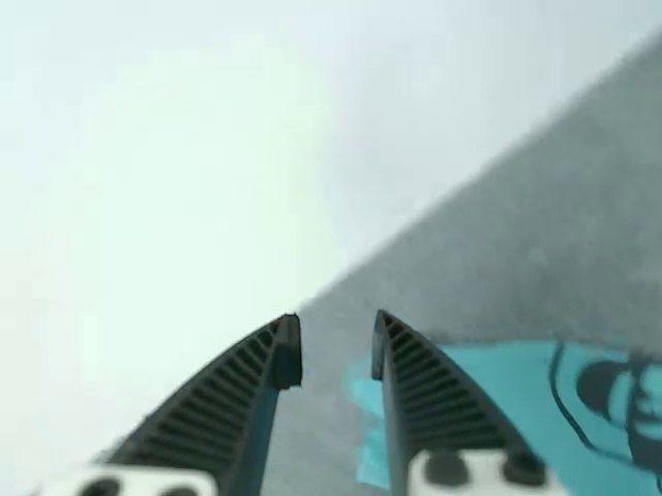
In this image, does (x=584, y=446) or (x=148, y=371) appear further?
(x=148, y=371)

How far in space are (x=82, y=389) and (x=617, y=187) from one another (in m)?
0.50

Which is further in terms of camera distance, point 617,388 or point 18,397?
point 18,397

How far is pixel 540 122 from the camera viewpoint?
420mm

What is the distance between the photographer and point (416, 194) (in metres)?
0.42

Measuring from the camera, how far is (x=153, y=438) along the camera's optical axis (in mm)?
86

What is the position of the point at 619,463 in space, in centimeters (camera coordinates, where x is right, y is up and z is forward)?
(18.3, -13.5, 28.9)

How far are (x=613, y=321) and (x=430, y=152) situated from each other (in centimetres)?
20.0

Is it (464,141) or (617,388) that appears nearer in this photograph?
(617,388)

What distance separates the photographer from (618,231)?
13.95 inches

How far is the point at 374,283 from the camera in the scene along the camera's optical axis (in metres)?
0.40

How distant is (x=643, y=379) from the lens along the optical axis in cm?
30.5

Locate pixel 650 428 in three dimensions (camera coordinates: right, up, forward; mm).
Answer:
(204, -114, 292)

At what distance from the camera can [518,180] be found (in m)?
0.40

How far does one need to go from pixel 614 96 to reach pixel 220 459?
0.46 meters

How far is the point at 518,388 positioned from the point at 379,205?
0.615 ft

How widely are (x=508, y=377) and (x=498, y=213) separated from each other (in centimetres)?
13.4

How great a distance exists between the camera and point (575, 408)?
0.31m

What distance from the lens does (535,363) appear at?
12.99 inches

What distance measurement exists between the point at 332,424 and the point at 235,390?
275 millimetres

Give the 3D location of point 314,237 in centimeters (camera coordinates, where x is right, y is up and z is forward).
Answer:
(-0.6, 0.7, 43.2)
